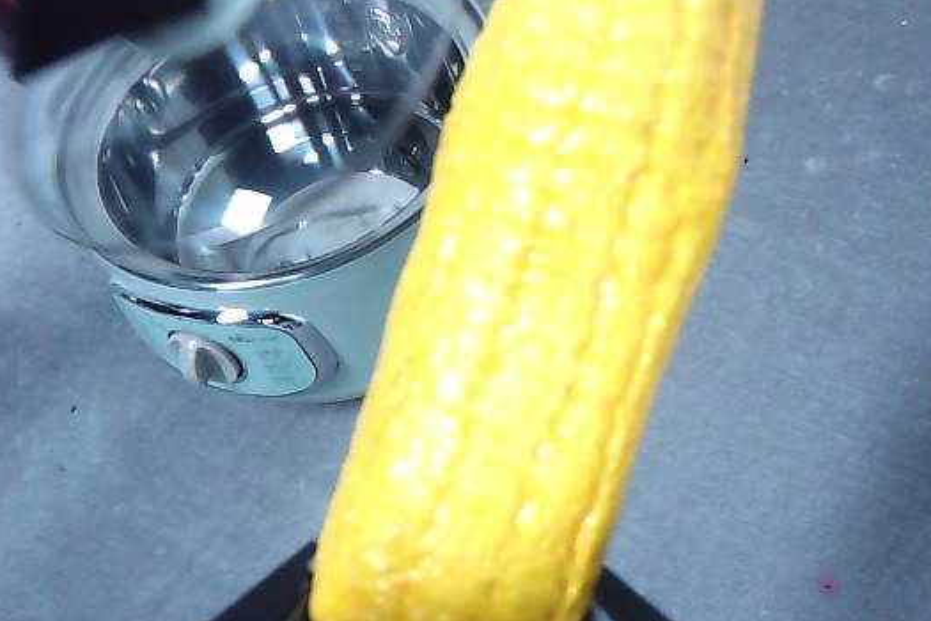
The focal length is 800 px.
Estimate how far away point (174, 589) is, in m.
0.449
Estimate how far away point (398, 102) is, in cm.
50.3
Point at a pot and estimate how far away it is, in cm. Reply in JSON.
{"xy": [350, 348], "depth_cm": 41.4}
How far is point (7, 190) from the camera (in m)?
0.615
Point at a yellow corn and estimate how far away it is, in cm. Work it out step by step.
Pixel: (552, 339)
Opposite edges: (387, 326), (651, 406)
Size in pixels = √((651 - 387)² + (406 - 326)²) = 276 px
Physical size ≈ 3.5 cm
Distance = focal length · physical size / size in pixels = 800 · 3.5 / 276 = 10.1 cm
